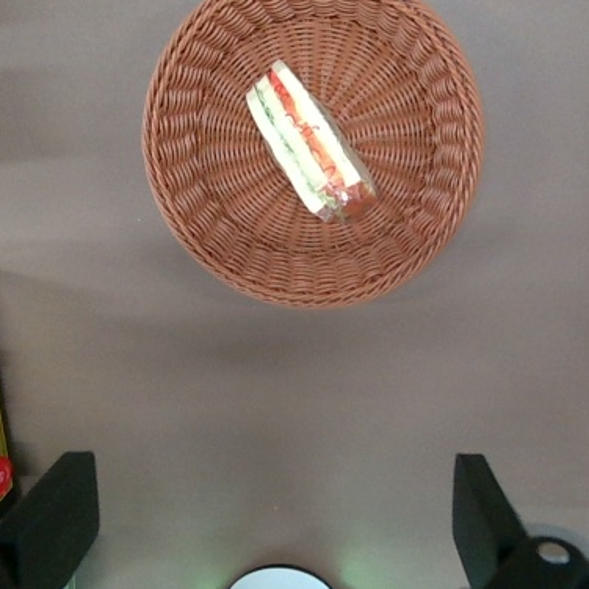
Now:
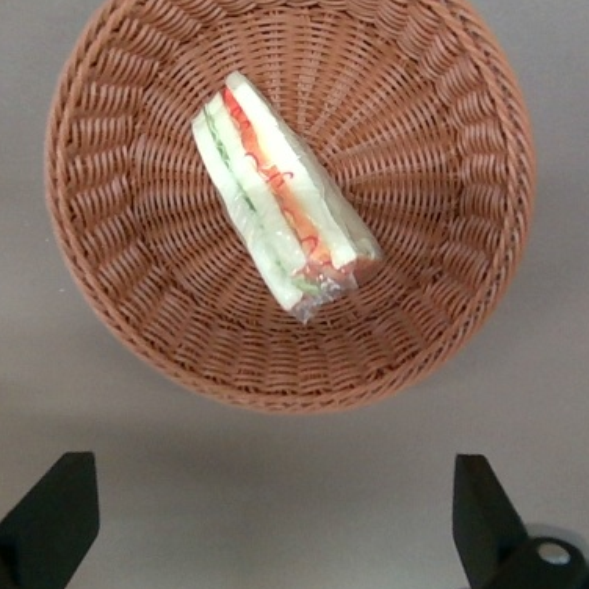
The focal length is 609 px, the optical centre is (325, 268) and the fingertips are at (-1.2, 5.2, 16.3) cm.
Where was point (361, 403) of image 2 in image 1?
[358, 301]
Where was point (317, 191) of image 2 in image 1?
[335, 138]
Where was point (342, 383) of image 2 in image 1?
[346, 286]
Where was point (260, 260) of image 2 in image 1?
[296, 183]
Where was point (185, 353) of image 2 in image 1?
[233, 262]
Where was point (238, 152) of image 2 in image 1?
[281, 114]
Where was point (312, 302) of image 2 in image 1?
[331, 209]
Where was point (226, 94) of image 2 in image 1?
[271, 75]
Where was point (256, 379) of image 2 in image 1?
[283, 283]
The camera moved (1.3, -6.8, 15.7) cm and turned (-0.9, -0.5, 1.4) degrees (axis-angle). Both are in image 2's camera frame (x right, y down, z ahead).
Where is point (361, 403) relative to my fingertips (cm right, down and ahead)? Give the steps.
Same point in image 1: (358, 301)
Lens distortion: small
Corrected for the turn = (358, 301) rotated by (0.9, 0.5, -1.4) degrees = (364, 291)
Disparity in y = 291 - 403 = -112 px
Pixels from centre = 291 - 268 = 23 px
Depth = (focal length * move down - pixels from centre * move ahead) / disparity = (609 * (-6.8) - 23 * 15.7) / (-112) = (-4141.2 - 361.1) / (-112) = -4502.3 / (-112) = 40.2 cm
Right of the camera = (x - centre x) * depth / focal length = (361 - 325) * 40.2 / 609 = 2.4 cm
Down from the camera = (y - centre y) * depth / focal length = (403 - 268) * 40.2 / 609 = 8.9 cm
Offset = (right, down, depth) - fingertips = (2.4, 8.9, 40.2) - (-1.2, 5.2, 16.3) = (3.6, 3.7, 23.9) cm
Would the fingertips close on that exact spot? no
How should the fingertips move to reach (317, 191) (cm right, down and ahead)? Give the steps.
Same point in image 1: (335, 138)
Lens distortion: small
Corrected for the turn = (335, 138) rotated by (0.9, 0.5, -1.4) degrees = (337, 128)
Disparity in y = 128 - 191 = -63 px
Pixels from centre = 128 - 268 = -140 px
Depth = (focal length * move down - pixels from centre * move ahead) / disparity = (609 * (-6.8) - (-140) * 15.7) / (-63) = (-4141.2 - (-2198)) / (-63) = -1943.2 / (-63) = 30.8 cm
Right of the camera = (x - centre x) * depth / focal length = (317 - 325) * 30.8 / 609 = -0.4 cm
Down from the camera = (y - centre y) * depth / focal length = (191 - 268) * 30.8 / 609 = -3.9 cm
Offset = (right, down, depth) - fingertips = (-0.4, -3.9, 30.8) - (-1.2, 5.2, 16.3) = (0.8, -9.1, 14.5) cm
Would the fingertips close on that exact spot? no
